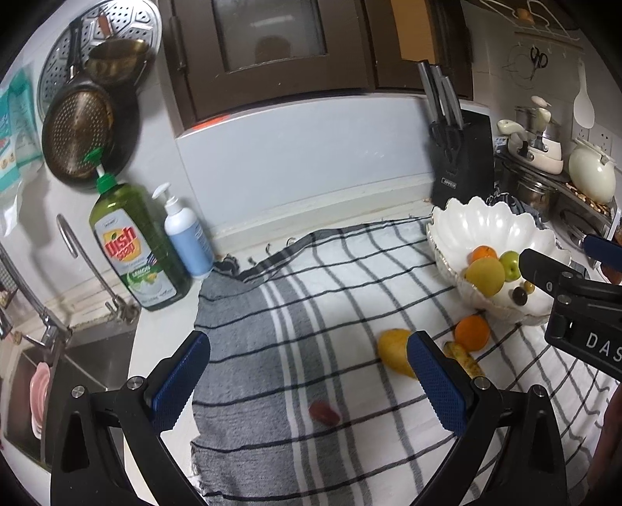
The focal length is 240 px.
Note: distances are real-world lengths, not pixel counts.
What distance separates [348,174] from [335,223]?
0.11 metres

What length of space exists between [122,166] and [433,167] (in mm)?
675

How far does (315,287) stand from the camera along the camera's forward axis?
1.200ft

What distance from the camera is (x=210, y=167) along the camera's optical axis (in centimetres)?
37.5

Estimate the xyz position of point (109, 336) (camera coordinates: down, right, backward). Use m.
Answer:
(0.154, -0.423, -0.359)

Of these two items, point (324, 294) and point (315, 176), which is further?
point (315, 176)

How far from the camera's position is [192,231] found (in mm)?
363

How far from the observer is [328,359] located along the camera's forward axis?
0.27m

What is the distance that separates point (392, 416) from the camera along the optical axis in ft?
0.67

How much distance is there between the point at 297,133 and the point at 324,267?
244mm

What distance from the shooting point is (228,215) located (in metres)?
0.44

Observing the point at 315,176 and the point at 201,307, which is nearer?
the point at 201,307

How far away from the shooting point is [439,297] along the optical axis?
0.31 meters

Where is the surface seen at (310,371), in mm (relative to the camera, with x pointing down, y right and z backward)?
(126, 3, -263)

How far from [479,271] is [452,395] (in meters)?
0.28

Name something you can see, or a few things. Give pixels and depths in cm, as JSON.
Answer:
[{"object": "small red fruit", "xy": [324, 412], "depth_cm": 22.1}]

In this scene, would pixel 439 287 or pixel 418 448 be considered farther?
pixel 439 287

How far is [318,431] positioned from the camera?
205 mm
